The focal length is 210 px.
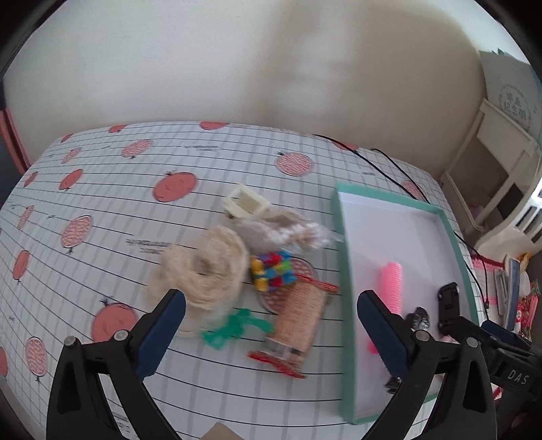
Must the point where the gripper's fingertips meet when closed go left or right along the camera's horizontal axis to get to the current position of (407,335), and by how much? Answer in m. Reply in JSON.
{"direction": "right", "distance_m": 0.057}

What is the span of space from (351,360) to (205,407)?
14.0 centimetres

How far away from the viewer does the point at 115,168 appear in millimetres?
300

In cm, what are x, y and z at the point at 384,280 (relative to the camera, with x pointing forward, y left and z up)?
(20.7, -13.1, -5.4)

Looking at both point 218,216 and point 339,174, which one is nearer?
point 218,216

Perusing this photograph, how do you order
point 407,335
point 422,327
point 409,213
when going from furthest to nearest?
point 409,213 → point 422,327 → point 407,335

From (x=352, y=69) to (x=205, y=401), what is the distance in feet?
1.924

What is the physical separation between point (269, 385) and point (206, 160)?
0.327 m

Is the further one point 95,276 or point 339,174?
point 339,174

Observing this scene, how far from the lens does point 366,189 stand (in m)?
0.277

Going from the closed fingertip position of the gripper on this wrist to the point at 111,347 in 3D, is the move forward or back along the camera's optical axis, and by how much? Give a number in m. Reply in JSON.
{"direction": "back", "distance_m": 0.078}

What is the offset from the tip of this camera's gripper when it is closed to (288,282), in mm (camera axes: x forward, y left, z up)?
(65, -18, -13)

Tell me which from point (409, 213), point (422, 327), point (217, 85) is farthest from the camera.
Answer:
point (217, 85)

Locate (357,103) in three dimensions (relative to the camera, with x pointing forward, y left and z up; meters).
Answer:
(0.383, -0.203, 0.300)

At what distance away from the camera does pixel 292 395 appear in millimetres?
149

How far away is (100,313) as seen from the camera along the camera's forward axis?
164 mm

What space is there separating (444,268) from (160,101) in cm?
72.6

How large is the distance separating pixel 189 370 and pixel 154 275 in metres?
0.104

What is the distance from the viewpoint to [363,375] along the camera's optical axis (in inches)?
6.27

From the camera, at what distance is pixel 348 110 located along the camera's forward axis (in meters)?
0.403

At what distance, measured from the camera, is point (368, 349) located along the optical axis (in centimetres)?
17.6

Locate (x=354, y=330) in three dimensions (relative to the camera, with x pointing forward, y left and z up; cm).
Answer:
(16.2, -7.6, -8.8)

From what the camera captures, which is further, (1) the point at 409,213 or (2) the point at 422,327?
(1) the point at 409,213

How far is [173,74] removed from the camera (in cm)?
36.0

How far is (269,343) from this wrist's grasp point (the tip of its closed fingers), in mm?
63

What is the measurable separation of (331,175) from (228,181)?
6.70 inches

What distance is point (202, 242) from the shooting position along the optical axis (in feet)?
0.596
